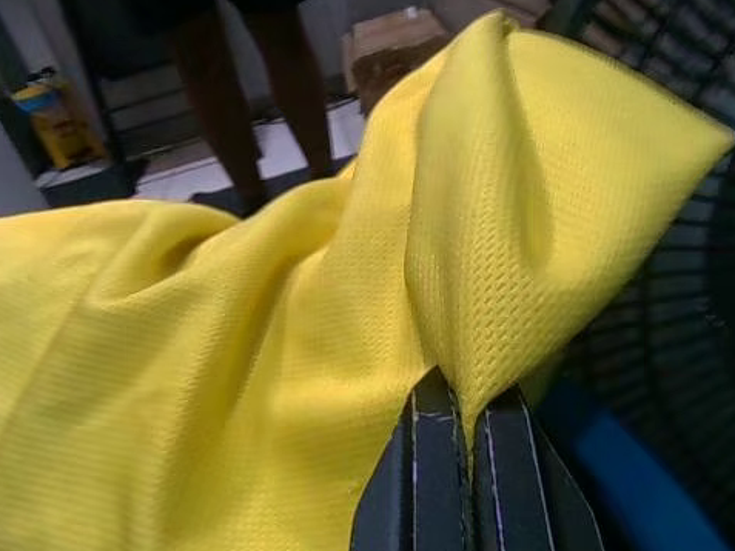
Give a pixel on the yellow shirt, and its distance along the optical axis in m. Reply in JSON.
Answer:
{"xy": [267, 348], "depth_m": 0.141}

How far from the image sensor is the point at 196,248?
17.2 cm

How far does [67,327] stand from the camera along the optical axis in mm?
141

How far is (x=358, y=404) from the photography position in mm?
118

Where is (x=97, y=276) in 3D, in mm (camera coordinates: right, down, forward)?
(-65, 0, 153)

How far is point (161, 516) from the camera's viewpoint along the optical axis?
0.115 meters

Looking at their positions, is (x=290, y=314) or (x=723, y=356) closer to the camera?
(x=290, y=314)

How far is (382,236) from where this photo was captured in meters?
0.132

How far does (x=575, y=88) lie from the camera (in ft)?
0.419

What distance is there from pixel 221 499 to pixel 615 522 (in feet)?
0.251

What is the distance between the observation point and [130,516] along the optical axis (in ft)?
0.385

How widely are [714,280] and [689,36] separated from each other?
0.088 m

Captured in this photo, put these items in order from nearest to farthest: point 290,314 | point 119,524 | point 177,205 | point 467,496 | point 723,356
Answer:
point 467,496, point 119,524, point 290,314, point 177,205, point 723,356

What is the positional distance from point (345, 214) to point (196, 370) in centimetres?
4.7

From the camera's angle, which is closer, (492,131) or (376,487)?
(376,487)

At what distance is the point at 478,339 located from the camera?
0.090m

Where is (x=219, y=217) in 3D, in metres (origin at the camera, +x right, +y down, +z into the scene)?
(-0.045, -0.017, 0.194)
